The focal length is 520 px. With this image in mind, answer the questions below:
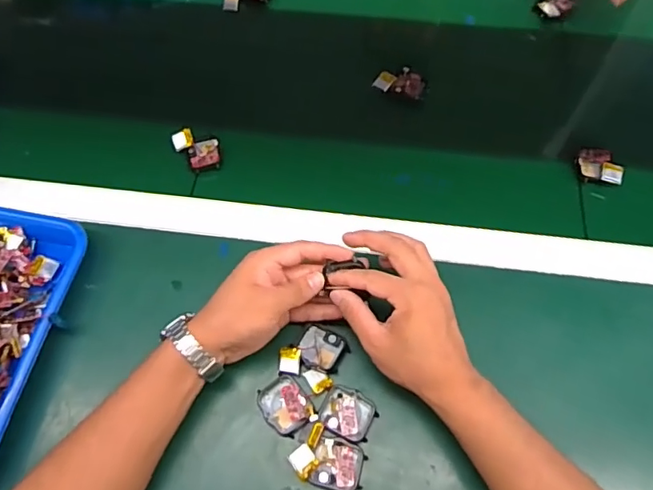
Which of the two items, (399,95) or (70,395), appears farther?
(399,95)

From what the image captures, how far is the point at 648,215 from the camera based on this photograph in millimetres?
536

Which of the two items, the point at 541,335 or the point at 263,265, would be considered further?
the point at 541,335

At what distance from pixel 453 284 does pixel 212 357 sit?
0.774ft

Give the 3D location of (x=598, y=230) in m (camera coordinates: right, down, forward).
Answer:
(0.274, -0.014, 0.521)

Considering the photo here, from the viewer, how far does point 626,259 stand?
0.50 metres

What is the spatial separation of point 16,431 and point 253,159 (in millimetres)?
357

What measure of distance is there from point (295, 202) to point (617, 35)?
0.56 metres

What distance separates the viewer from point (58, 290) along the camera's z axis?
1.539 feet

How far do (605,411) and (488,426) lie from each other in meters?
0.13

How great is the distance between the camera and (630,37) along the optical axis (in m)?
0.76

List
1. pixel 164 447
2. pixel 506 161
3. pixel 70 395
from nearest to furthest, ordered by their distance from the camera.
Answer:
pixel 164 447
pixel 70 395
pixel 506 161

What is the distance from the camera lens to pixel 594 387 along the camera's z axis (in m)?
0.45

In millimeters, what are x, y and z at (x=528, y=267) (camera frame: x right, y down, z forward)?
(197, 22, 504)

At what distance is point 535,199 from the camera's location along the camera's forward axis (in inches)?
22.40

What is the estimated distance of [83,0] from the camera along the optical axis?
79.8cm

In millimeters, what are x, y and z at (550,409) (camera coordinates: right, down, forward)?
(190, 140, 441)

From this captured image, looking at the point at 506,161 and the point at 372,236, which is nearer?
the point at 372,236

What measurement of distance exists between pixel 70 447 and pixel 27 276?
0.18 meters

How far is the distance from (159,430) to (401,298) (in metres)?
0.21

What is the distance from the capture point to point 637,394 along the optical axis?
44.4cm

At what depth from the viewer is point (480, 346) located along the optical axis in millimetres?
476

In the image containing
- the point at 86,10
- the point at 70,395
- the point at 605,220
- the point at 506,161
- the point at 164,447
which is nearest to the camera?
the point at 164,447
